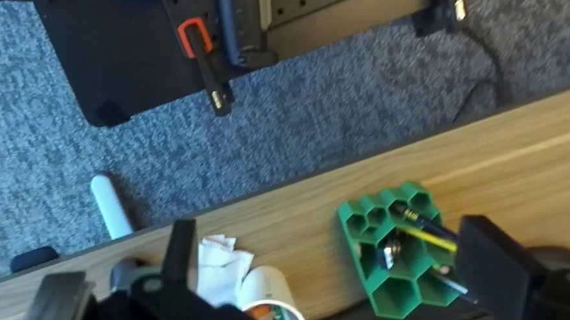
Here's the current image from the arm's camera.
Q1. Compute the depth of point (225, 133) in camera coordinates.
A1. about 1.34 m

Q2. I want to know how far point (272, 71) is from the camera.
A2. about 1.30 m

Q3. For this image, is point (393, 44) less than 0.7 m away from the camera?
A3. nope

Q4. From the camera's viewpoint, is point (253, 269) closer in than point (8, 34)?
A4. yep

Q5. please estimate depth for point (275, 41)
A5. about 0.54 m

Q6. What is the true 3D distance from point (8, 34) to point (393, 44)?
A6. about 1.01 m

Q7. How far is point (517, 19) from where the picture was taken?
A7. about 1.29 m

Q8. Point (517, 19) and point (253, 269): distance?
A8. about 1.04 m

